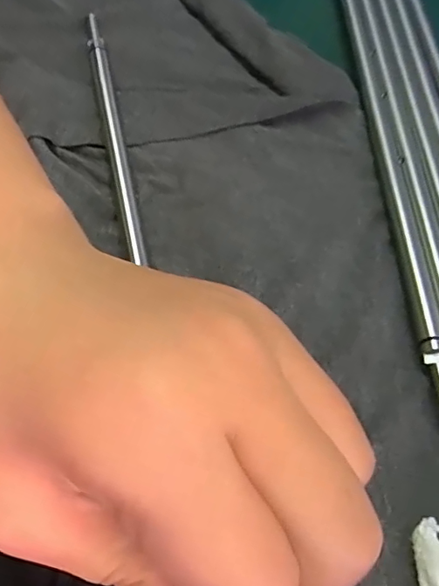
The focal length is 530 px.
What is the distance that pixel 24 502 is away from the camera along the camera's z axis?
0.341 ft

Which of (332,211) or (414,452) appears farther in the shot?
(332,211)

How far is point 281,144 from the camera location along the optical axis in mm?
207

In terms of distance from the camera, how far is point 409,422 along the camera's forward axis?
14.4 cm

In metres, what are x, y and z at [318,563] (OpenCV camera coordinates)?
(0.018, 0.048, 0.089)

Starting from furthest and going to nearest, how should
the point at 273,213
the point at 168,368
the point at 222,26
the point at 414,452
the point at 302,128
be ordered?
the point at 222,26 > the point at 302,128 > the point at 273,213 > the point at 414,452 > the point at 168,368

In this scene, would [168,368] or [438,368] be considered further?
[438,368]

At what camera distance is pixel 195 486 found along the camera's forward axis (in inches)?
3.22

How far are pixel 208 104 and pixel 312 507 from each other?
0.569 feet

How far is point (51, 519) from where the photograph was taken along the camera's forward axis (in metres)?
0.104

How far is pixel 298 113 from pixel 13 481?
170 mm

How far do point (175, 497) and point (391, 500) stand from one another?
0.078 meters

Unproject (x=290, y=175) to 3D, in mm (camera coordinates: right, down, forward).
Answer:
(27, -43, 200)

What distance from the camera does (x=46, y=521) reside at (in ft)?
0.342

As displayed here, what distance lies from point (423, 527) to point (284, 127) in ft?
0.499

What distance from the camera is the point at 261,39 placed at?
237 millimetres

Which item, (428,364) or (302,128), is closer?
(428,364)

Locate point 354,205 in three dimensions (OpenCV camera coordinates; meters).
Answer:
(0.049, -0.031, 0.192)

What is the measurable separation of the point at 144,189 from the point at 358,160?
0.081 meters

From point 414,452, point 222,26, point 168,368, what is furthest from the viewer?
point 222,26

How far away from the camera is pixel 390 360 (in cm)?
15.5

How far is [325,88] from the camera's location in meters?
0.217

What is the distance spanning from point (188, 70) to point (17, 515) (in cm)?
19.4
